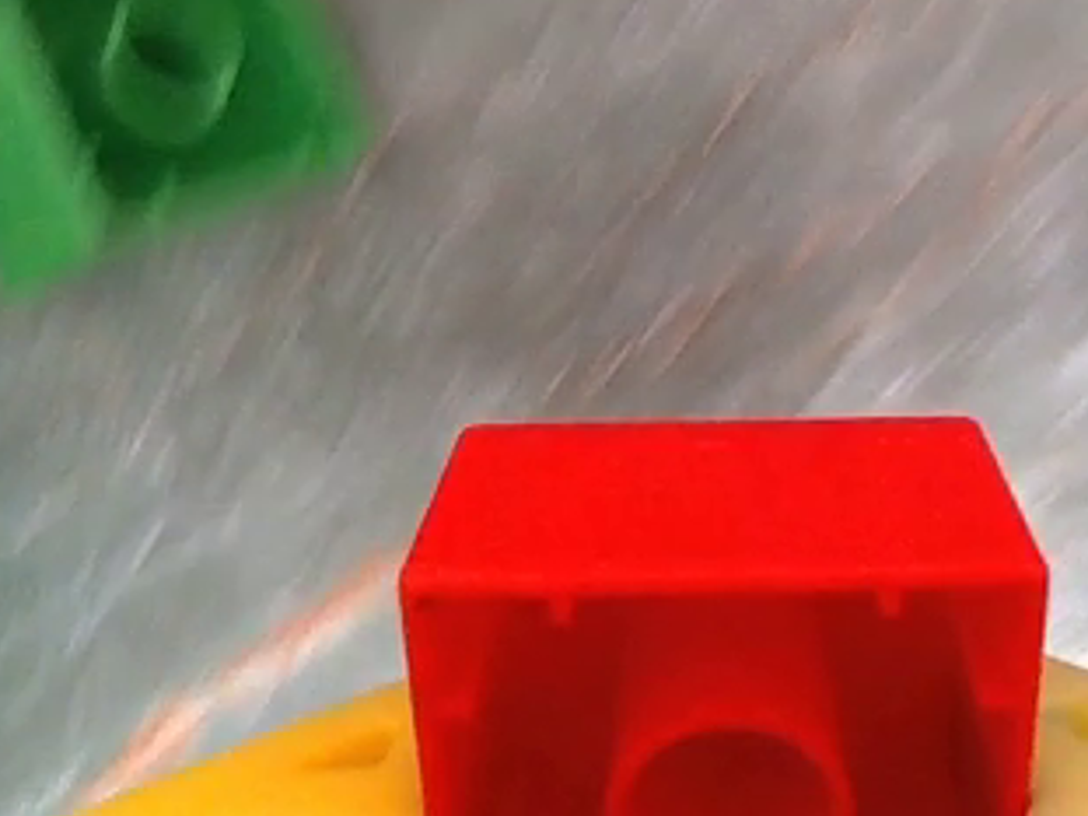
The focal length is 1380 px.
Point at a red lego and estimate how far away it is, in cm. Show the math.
Location: (725, 656)
Edge pixels: (421, 744), (1030, 744)
Apparent size = 1030 − 421 = 609 px
True size ≈ 2.7 cm
Distance = focal length × true size ÷ apparent size = 1380 × 2.7 ÷ 609 = 6.1 cm
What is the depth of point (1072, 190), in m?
0.164
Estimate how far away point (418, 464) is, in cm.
16.1
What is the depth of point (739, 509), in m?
0.065
